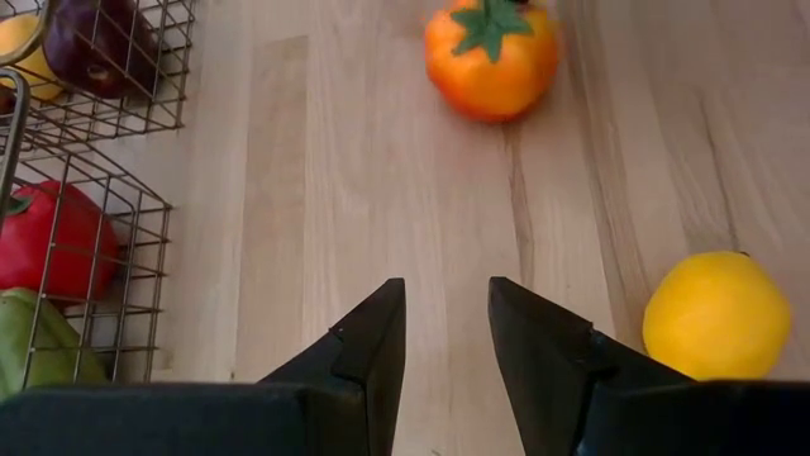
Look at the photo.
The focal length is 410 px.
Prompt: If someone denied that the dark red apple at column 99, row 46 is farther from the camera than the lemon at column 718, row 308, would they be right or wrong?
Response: Wrong.

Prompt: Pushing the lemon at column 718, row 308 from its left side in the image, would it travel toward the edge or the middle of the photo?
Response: The edge.

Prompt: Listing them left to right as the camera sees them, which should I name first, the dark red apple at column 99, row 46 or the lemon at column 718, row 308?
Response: The dark red apple.

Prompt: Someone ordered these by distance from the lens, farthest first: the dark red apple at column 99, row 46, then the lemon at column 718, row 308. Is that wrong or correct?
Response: Correct.

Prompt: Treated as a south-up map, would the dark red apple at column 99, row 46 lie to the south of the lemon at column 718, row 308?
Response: Yes.

